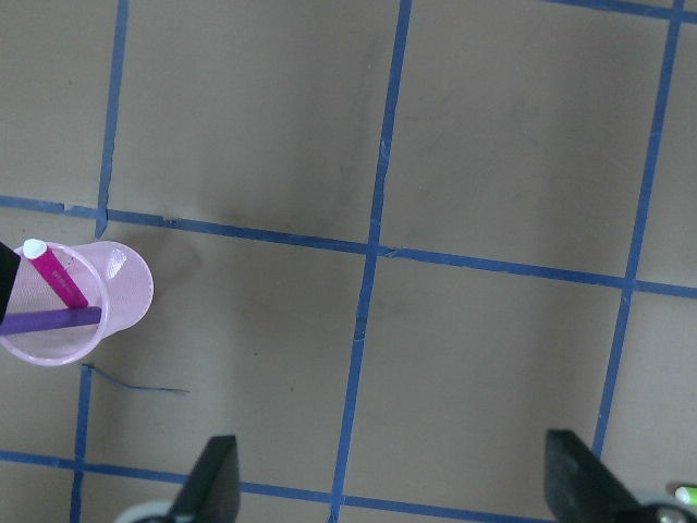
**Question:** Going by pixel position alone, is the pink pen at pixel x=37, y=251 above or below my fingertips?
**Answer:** above

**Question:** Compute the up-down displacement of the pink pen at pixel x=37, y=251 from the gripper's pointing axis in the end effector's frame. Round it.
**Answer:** up: 4 cm

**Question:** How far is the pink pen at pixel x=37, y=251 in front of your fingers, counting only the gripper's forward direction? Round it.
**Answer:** ~19 cm

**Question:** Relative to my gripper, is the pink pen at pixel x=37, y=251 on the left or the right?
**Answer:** left

